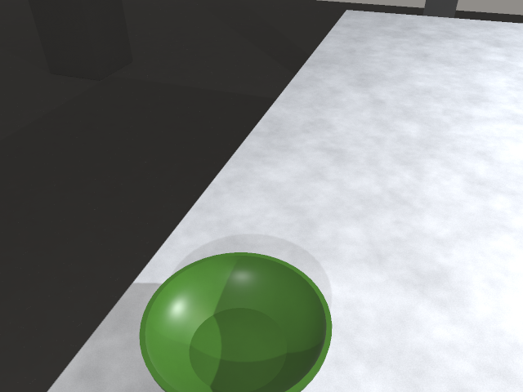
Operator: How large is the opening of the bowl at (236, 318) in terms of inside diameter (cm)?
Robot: 14
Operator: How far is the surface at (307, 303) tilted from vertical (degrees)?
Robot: 32
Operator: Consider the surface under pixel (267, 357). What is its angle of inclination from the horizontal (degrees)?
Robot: 0
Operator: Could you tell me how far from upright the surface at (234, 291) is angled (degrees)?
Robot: 50
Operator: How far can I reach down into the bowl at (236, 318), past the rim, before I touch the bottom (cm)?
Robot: 4
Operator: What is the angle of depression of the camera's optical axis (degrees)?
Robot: 36
